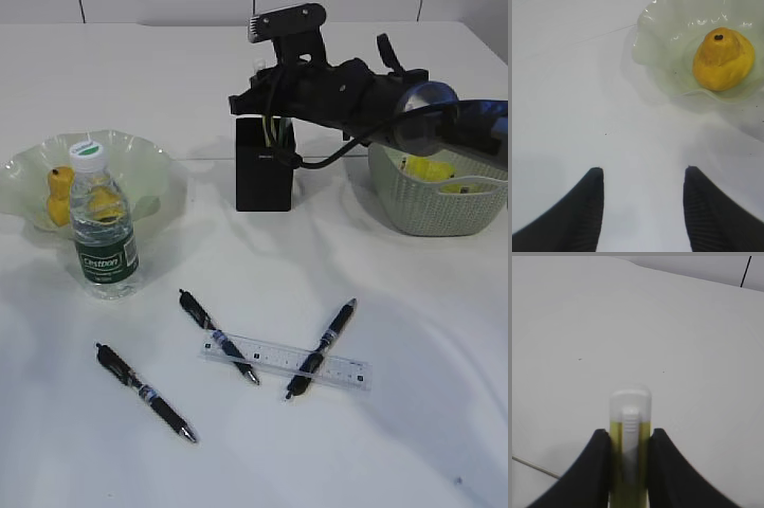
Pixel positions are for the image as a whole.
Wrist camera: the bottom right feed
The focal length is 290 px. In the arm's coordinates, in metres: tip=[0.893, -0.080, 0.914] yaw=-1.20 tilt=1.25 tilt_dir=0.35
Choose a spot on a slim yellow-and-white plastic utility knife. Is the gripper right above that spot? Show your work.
Slim yellow-and-white plastic utility knife: at (629, 423)
Going straight down, the gripper lands at: (627, 437)
Offset right in the picture ≈ 0.000 m
Offset up in the picture ≈ -0.003 m
Picture right, in the arm's axes = (cos(yaw), sin(yaw)) = (cos(-1.20), sin(-1.20)) = (0.362, -0.932)
Picture up, in the arm's axes = (-sin(yaw), cos(yaw)) = (0.932, 0.362)
Move = offset right · picture right + offset up · picture up = 0.000 · (0.362, -0.932) + (-0.003) · (0.932, 0.362) = (-0.003, -0.001) m
New position = tip + move = (0.893, -0.080) + (-0.003, -0.001) = (0.890, -0.081) m
Length of the move = √((-0.003)² + (-0.001)²) = 0.003 m
Lined up (within 0.02 m)? 0.003 < 0.02, so yes
